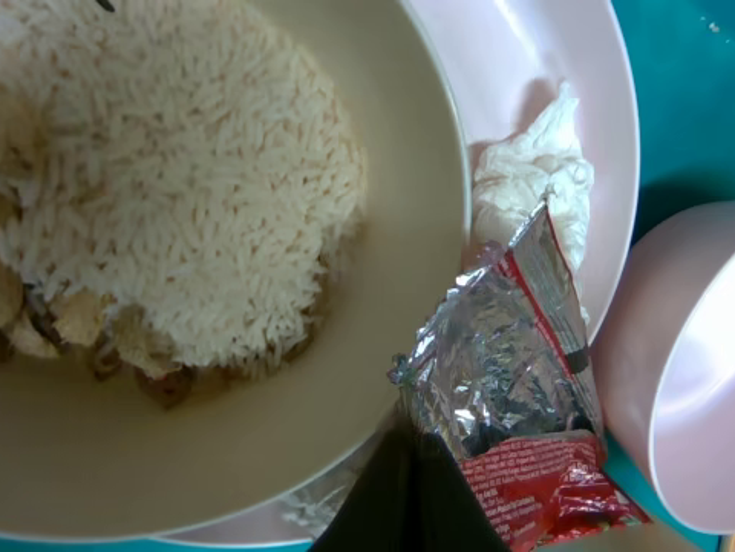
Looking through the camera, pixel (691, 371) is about 19.8 cm away.
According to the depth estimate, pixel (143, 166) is 10.4 cm from the camera.
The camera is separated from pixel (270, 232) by 11.8 cm.
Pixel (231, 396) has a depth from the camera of 12.8 cm.
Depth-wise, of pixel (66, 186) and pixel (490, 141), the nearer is pixel (66, 186).
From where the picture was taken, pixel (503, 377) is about 11.1 cm away.
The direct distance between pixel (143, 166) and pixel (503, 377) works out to 8.8 cm.
